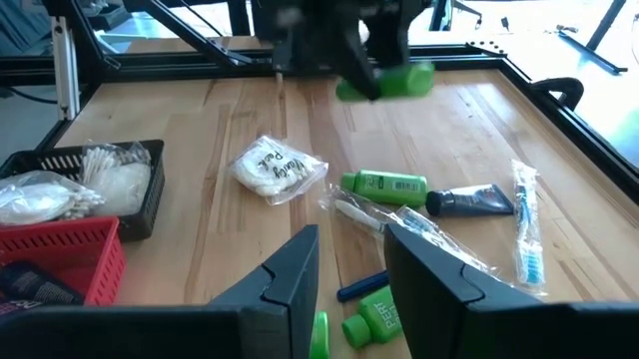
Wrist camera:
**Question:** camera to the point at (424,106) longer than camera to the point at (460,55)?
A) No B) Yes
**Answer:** A) No

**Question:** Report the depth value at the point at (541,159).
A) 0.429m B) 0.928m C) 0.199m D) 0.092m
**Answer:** A) 0.429m

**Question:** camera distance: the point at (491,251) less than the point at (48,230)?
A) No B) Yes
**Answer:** A) No

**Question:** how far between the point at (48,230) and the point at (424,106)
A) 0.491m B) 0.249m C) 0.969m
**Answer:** A) 0.491m

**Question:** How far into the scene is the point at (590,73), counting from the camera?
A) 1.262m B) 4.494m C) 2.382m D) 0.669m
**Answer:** C) 2.382m

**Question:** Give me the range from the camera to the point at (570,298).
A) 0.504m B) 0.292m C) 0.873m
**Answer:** B) 0.292m

